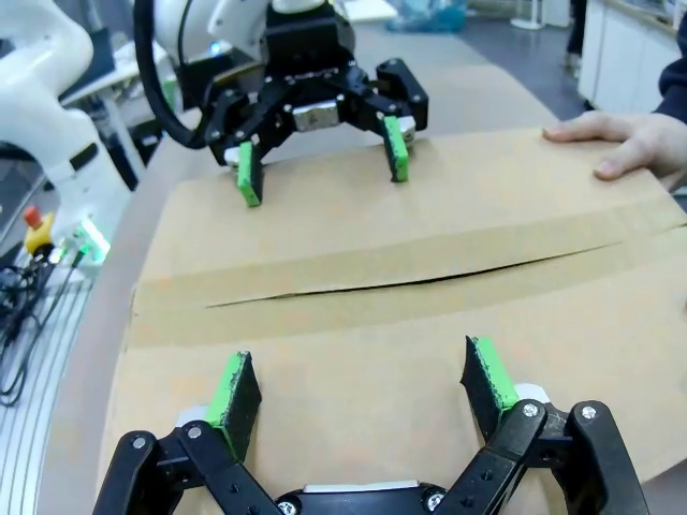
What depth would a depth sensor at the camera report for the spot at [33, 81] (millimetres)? 353 mm
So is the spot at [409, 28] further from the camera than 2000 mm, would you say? yep
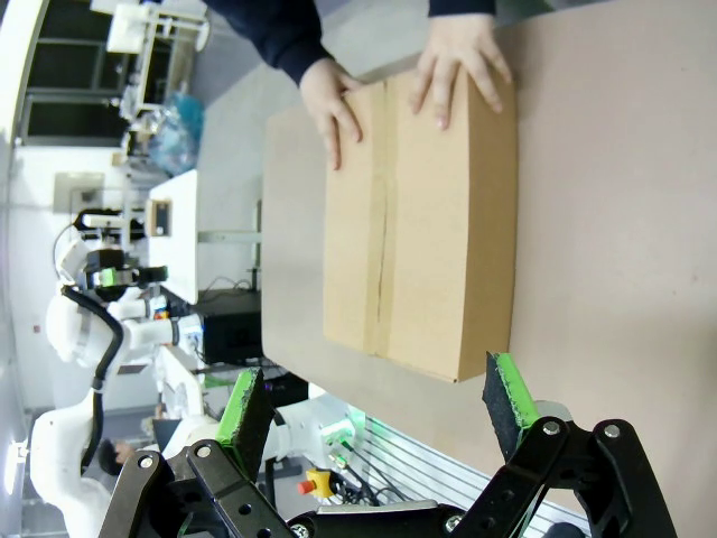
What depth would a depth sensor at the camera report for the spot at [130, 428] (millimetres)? 4195 mm
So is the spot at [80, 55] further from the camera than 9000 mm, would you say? nope
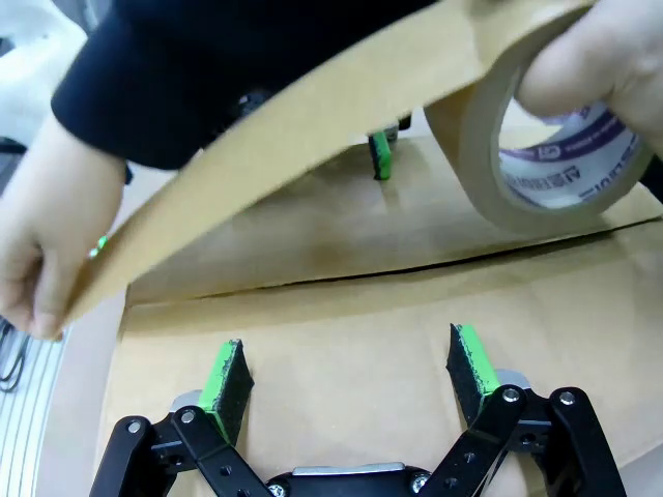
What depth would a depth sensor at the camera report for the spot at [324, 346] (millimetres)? 270 mm
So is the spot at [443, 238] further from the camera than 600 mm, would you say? nope
